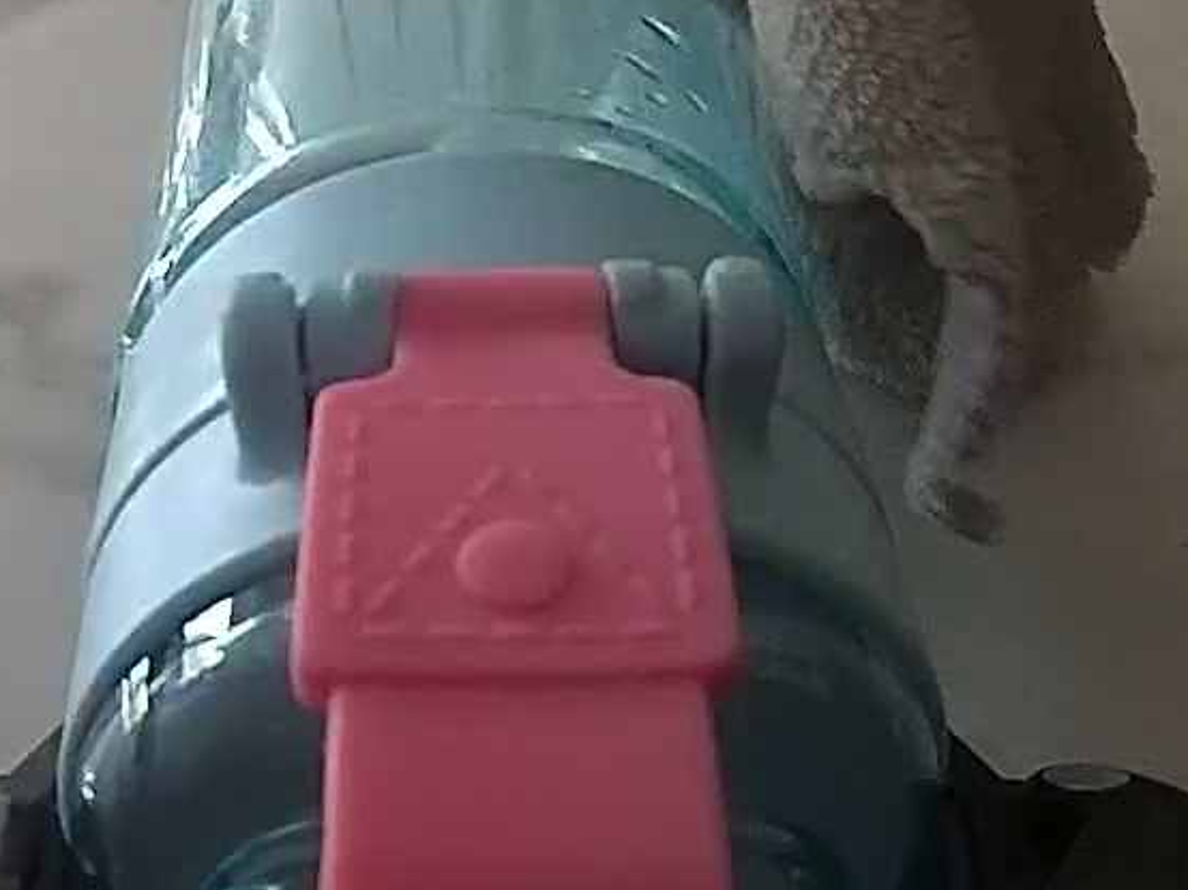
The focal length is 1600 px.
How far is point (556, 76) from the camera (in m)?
0.14
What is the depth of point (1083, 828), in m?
0.10
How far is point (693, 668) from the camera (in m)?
0.08
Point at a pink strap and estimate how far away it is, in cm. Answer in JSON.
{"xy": [520, 625], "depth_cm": 8.5}
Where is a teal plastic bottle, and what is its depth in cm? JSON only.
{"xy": [438, 63], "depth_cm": 13.5}
